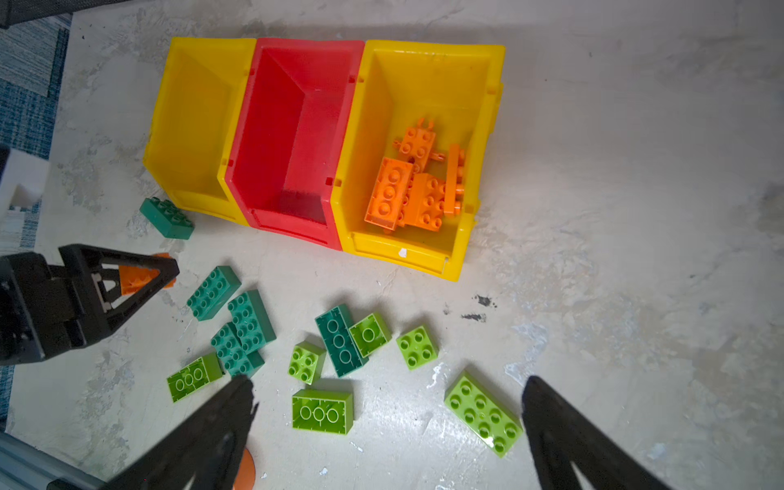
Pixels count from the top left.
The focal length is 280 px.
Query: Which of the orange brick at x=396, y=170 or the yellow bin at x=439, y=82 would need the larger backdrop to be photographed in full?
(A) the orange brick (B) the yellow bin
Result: B
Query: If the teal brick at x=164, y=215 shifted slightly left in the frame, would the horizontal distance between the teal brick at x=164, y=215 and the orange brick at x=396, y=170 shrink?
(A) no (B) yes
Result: A
